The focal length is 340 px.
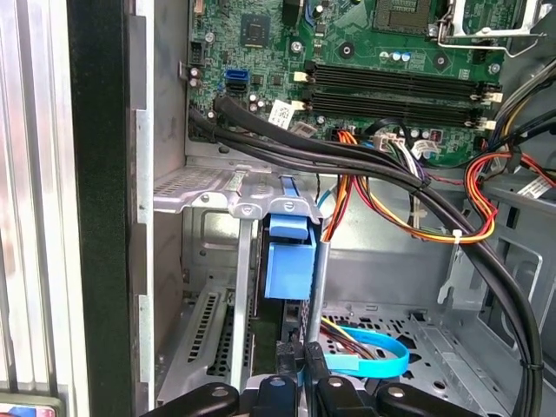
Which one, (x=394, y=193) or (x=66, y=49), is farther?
(x=394, y=193)

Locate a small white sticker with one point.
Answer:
(280, 109)

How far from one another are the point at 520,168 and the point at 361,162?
0.144 m

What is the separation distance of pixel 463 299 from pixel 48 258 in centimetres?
28.4

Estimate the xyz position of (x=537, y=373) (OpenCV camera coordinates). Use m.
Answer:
(0.151, 0.095, 0.199)

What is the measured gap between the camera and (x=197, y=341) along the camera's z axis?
243 mm

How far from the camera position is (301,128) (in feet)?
0.799

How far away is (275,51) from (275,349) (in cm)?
21.3

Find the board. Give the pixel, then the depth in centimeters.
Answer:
(391, 51), 26.5 centimeters

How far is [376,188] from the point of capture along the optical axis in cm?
31.4

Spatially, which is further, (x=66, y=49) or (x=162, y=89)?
(x=162, y=89)

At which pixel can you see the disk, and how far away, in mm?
(290, 265), 158 mm

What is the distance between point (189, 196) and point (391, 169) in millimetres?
135

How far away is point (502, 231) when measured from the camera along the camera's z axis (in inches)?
10.24

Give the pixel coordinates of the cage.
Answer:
(217, 187)

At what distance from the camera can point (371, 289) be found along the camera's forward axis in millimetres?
336

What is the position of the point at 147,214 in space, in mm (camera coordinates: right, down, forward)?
(-54, 1, 140)

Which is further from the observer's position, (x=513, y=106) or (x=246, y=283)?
(x=513, y=106)

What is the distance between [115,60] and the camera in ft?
0.390

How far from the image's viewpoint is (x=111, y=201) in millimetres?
131

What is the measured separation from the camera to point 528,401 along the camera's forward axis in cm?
20.0
